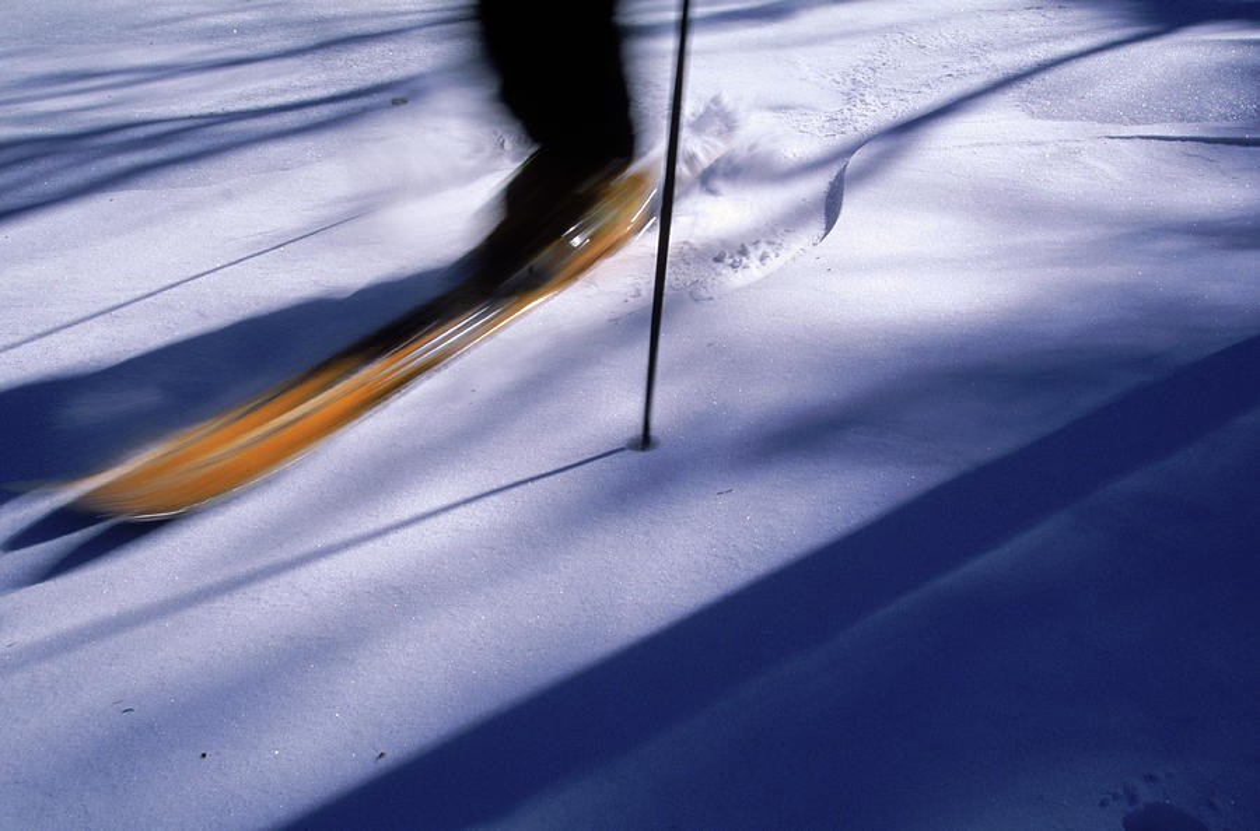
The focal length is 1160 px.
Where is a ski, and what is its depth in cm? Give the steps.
Position in the image: (353, 374)
Edge pixels: (93, 512), (651, 206)
Size in the image = √((651 − 93)² + (512 − 206)²) = 636 px
Real size ≈ 100.0 cm
Distance = focal length × real size / size in the image = 1160 × 100.0 / 636 = 182.4 cm
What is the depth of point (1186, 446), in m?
1.53
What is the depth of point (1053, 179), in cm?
220.9
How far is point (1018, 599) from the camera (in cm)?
137.4
